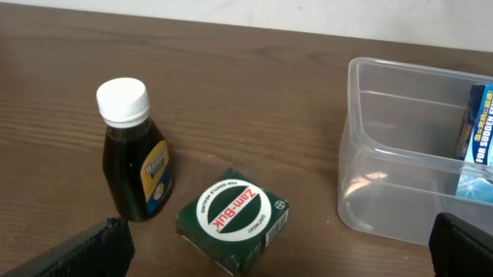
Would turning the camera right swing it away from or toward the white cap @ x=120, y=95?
away from

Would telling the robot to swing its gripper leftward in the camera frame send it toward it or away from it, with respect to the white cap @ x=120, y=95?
toward it

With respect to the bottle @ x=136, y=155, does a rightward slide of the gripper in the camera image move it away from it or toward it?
away from it

